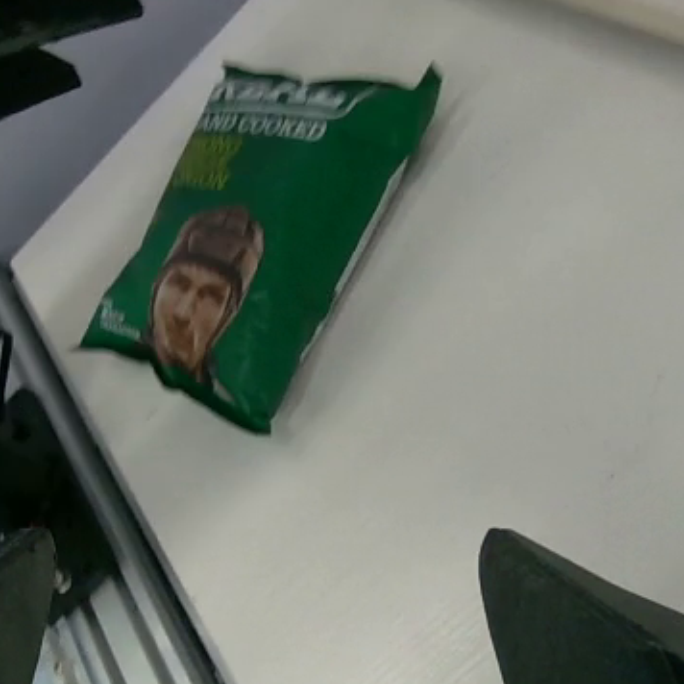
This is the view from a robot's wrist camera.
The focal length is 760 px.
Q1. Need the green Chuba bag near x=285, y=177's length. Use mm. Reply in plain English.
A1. The maximum extent of the green Chuba bag near x=285, y=177 is roughly 215 millimetres.

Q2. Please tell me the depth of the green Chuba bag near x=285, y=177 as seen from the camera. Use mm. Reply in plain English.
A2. The distance from the camera to the green Chuba bag near x=285, y=177 is 444 millimetres.

